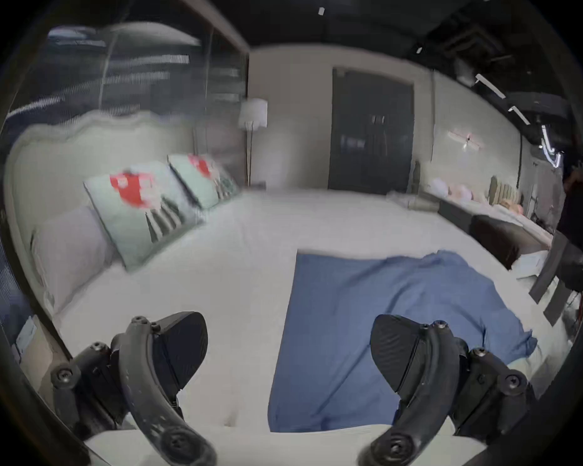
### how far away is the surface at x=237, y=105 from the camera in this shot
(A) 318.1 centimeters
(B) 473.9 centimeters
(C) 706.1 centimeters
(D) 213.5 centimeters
(D) 213.5 centimeters

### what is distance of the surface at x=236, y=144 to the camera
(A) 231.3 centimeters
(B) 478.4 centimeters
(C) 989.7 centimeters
(A) 231.3 centimeters

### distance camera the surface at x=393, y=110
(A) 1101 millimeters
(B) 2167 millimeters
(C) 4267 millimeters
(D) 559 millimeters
(B) 2167 millimeters

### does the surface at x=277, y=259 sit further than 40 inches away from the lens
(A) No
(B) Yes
(A) No

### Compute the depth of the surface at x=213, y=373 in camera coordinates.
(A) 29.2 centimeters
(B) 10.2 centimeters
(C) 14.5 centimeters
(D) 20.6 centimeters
(D) 20.6 centimeters

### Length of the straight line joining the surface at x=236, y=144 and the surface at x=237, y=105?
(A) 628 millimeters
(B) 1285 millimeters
(A) 628 millimeters

